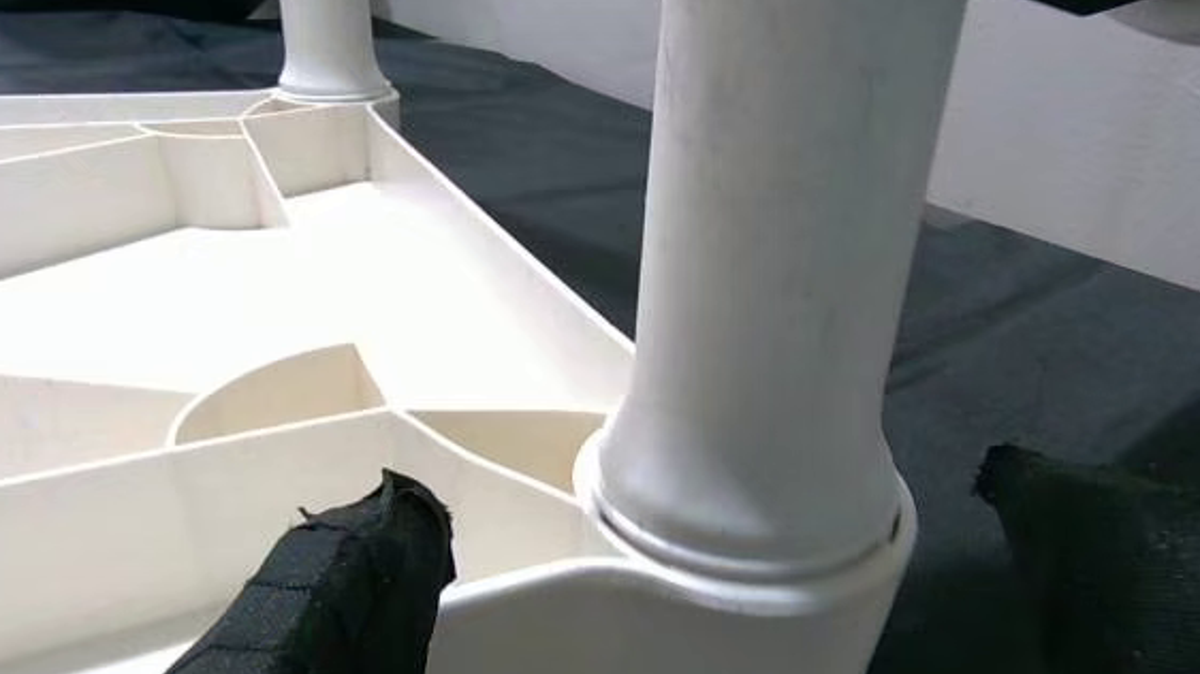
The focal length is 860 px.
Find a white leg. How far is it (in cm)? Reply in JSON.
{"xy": [812, 28], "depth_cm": 10.7}
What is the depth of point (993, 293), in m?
0.375
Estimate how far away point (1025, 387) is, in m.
0.299
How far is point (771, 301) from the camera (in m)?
0.123
